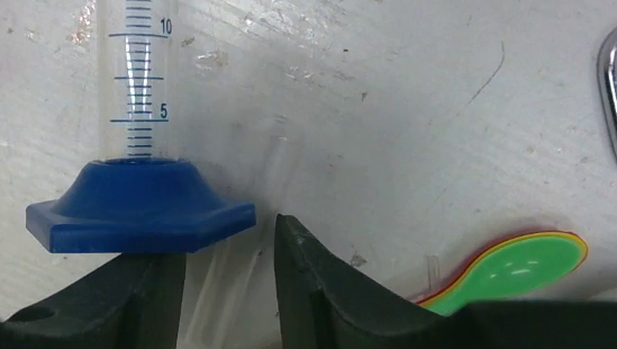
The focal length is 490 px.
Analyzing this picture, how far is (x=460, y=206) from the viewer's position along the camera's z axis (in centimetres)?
16.0

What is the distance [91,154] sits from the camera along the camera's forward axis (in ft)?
0.462

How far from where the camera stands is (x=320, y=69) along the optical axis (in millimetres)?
146

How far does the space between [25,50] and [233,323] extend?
10.6 centimetres

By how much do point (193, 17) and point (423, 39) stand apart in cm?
6.7

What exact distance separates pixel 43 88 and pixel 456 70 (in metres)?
0.123

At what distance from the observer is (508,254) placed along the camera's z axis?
0.513ft

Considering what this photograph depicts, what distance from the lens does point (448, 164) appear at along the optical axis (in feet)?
0.515

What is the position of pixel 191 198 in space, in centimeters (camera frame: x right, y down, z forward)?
(-2.8, 0.6, 11.3)

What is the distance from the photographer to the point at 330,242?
0.516 ft

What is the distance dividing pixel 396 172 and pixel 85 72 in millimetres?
98

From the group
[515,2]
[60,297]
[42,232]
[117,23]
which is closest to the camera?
[60,297]

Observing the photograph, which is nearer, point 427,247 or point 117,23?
point 117,23

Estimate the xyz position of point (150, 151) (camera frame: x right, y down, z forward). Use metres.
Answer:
(-0.040, -0.006, 0.121)

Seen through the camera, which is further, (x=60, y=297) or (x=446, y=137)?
(x=446, y=137)

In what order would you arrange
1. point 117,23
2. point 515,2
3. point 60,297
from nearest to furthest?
point 60,297, point 117,23, point 515,2

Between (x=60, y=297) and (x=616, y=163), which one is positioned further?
(x=616, y=163)

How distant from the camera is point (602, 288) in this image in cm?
17.2

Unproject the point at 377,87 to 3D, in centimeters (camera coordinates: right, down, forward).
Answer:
(2.0, -2.6, 14.9)

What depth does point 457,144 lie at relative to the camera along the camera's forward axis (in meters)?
0.156

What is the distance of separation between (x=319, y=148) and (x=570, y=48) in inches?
3.12

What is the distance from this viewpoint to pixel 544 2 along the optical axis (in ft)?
0.494

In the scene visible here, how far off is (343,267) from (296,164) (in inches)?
2.16
